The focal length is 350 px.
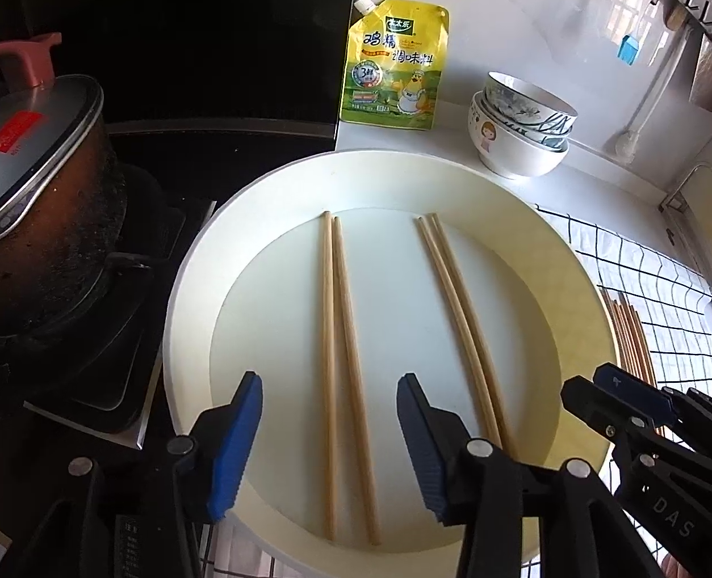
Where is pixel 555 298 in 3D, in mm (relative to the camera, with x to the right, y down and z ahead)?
(166, 7, 255)

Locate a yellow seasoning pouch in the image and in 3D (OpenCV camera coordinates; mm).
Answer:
(396, 63), at (55, -280, 365)

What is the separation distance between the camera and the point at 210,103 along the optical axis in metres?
0.351

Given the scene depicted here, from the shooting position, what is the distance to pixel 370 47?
346 mm

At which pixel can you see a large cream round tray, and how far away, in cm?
(579,275), 22.9 cm

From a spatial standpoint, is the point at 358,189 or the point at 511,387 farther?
the point at 358,189

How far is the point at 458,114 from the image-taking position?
42.9 centimetres

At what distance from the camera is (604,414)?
11.9 centimetres

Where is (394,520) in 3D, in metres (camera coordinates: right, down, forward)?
(0.025, 0.135, 0.170)

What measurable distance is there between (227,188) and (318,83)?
158mm

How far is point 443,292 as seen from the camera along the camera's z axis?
26.0 cm

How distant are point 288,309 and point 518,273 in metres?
0.198

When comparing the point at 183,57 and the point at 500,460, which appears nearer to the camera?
the point at 500,460

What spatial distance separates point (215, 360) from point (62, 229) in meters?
0.125

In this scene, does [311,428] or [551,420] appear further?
[551,420]

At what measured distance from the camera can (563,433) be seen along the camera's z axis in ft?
0.676

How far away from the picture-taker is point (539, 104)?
286mm

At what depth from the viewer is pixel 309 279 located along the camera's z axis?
0.247 meters

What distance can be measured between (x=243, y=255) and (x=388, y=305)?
4.27 inches

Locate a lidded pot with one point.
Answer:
(7, 219)
